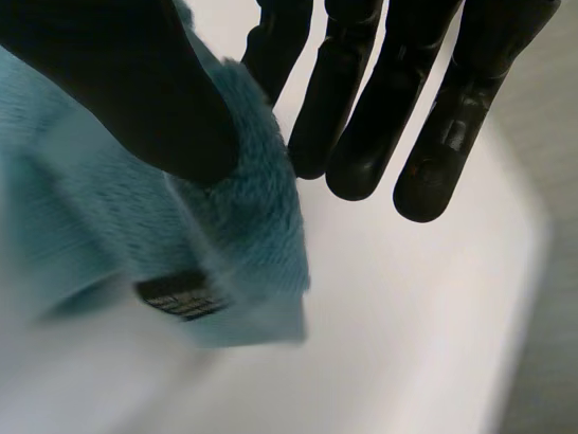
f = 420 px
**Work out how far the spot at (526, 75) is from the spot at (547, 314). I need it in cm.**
Around 40.8 cm

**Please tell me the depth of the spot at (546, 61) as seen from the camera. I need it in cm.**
Around 54.1 cm

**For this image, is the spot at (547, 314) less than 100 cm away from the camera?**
Yep

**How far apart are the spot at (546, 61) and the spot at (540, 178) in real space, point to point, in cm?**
Around 16.7 cm

